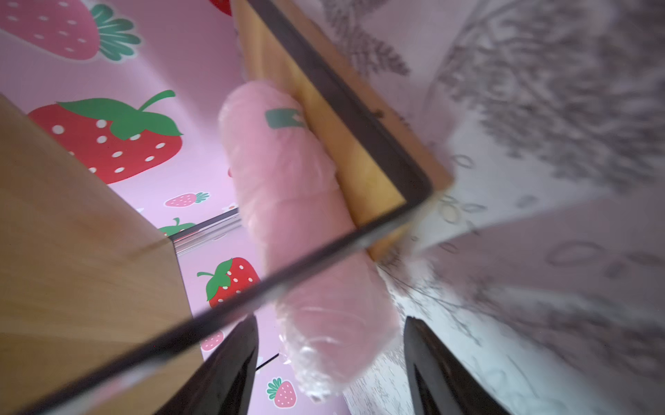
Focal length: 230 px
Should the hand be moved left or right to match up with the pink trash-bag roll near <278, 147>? Left
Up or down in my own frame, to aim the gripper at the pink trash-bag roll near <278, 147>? Up
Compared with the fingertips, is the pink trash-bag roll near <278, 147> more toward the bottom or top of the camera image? Top
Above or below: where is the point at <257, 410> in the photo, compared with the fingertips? Below
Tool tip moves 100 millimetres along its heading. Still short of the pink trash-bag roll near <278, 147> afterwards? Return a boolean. False
